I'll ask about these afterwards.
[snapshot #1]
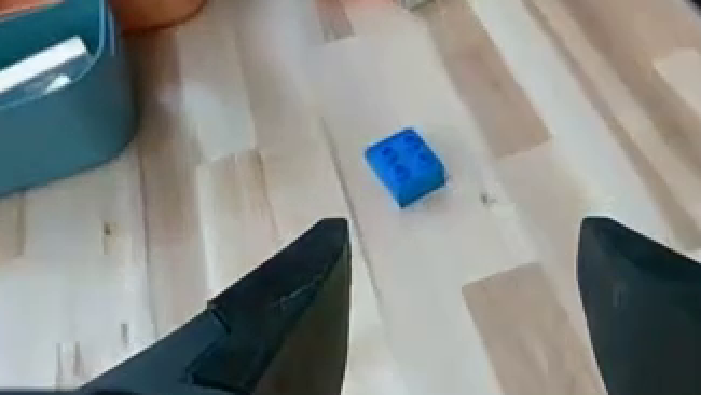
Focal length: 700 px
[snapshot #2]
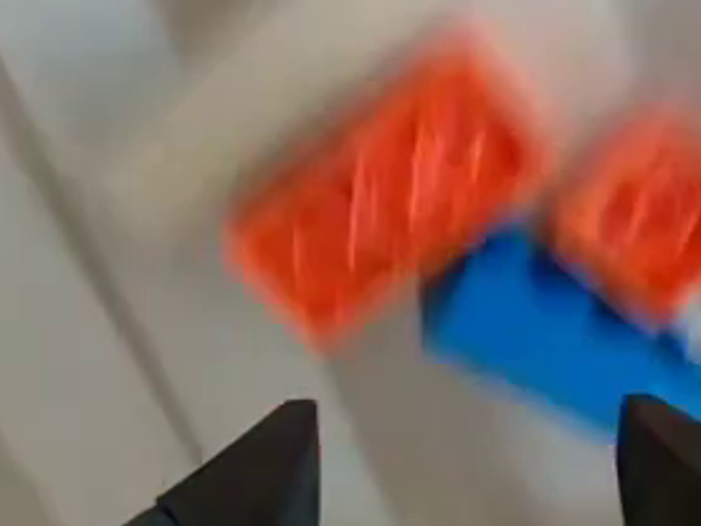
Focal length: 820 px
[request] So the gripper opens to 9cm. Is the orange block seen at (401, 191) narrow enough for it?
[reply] Yes.
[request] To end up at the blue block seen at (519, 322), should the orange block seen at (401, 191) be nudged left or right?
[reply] Right.
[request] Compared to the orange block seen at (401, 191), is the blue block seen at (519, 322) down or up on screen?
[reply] Down.
